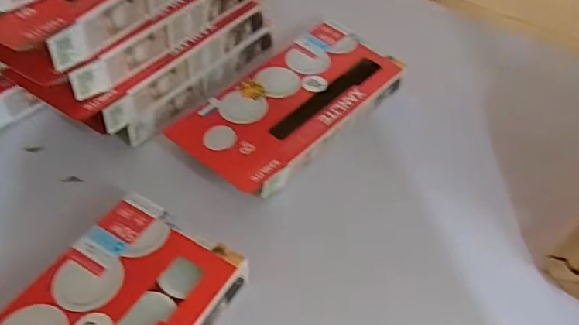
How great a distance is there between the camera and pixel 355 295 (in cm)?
67.5

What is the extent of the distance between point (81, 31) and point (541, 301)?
0.659 metres

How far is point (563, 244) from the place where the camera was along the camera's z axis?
593 mm

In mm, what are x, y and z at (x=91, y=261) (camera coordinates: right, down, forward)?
(-227, 113, 549)

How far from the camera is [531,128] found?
3.038 feet

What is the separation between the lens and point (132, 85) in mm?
680

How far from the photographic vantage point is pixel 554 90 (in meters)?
0.931

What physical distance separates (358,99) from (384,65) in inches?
4.39

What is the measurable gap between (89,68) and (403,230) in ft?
1.621

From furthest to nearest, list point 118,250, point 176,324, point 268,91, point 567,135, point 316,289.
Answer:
point 567,135, point 268,91, point 316,289, point 118,250, point 176,324

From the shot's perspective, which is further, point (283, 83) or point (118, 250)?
point (283, 83)

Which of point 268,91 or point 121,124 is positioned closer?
point 121,124

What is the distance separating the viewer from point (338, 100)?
0.769 m

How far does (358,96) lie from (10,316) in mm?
557

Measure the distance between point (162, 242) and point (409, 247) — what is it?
0.354 meters

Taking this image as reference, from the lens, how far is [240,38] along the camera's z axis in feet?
2.768

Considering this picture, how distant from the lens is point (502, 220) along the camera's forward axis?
676 mm

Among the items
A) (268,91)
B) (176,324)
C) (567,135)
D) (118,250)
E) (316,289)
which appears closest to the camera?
(176,324)

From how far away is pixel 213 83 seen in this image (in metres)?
0.842

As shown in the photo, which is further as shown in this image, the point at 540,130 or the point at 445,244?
the point at 540,130

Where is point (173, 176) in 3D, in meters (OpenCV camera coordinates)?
(-0.175, 0.020, 0.720)

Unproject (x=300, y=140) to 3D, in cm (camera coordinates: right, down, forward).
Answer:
(1.7, -3.3, 71.0)

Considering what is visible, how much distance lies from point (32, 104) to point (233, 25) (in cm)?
34.9
